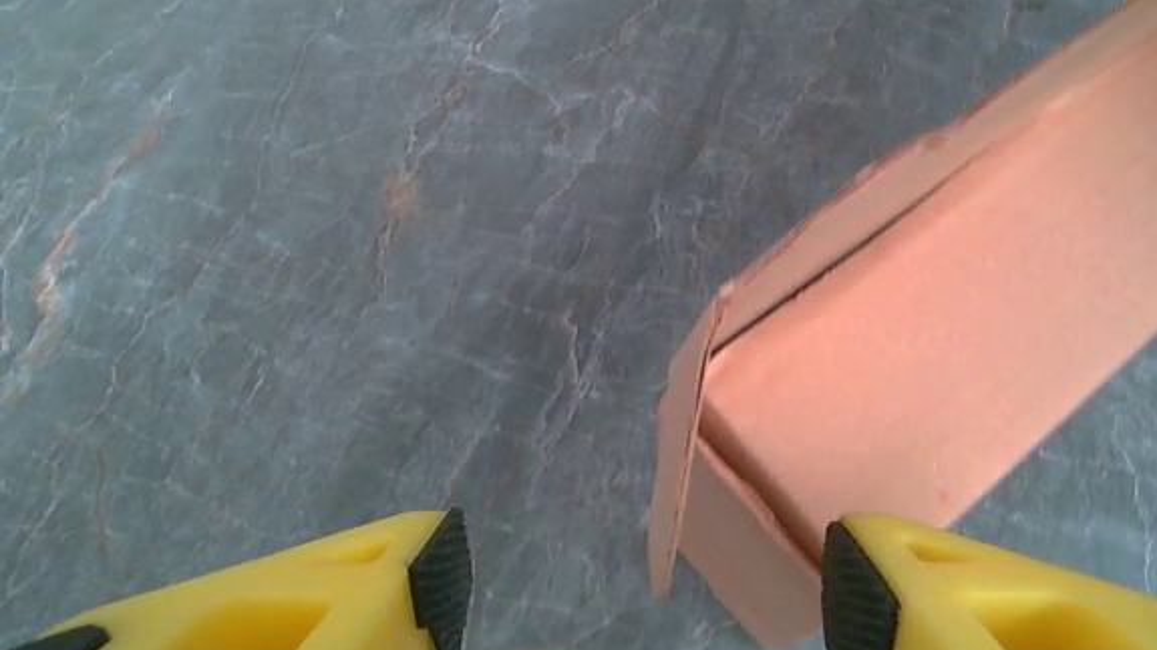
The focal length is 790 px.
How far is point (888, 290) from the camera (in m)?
0.12
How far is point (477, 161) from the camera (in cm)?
26.6
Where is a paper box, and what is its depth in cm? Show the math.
Pixel: (936, 318)
Opposite edges: (896, 154), (1091, 389)
Size in pixels = sqrt((1091 - 896)^2 + (389 - 154)^2) = 305 px
Physical size: about 4.5 cm
Depth = focal length * physical size / size in pixels = 790 * 4.5 / 305 = 11.7 cm
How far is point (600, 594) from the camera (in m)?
0.20
